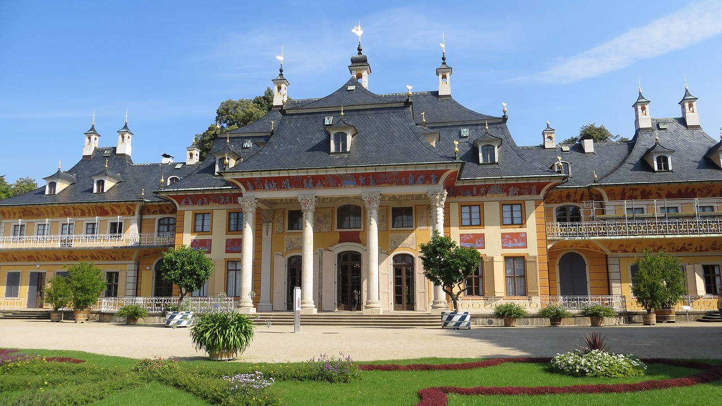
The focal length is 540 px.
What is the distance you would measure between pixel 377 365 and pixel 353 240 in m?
18.8

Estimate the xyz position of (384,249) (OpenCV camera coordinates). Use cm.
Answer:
(131, 263, 3016)

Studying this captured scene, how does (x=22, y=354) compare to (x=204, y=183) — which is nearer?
(x=22, y=354)

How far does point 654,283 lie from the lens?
83.1ft

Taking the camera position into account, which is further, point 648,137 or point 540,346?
point 648,137

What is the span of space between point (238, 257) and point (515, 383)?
79.2 feet

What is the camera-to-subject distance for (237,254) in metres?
32.2

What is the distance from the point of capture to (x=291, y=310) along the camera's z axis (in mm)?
30438

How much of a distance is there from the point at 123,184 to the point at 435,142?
22.7m

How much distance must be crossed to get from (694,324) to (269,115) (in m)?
27.6

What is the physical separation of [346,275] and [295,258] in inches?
124

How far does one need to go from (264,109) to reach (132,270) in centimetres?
1802

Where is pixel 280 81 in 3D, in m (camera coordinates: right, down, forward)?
(-5.96, -8.99, 39.84)

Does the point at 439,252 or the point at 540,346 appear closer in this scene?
the point at 540,346

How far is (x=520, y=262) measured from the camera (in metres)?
29.6

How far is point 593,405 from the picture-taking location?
8578 mm

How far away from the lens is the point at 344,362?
1101cm

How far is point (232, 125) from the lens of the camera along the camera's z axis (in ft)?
154

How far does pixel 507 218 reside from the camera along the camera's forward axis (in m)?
30.0

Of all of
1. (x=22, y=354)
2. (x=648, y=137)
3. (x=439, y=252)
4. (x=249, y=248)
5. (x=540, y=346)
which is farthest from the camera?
(x=648, y=137)

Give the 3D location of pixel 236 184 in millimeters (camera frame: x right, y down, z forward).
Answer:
(-6750, -1010, 29172)

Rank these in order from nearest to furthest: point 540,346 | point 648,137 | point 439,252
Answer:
1. point 540,346
2. point 439,252
3. point 648,137

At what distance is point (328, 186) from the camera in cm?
2836
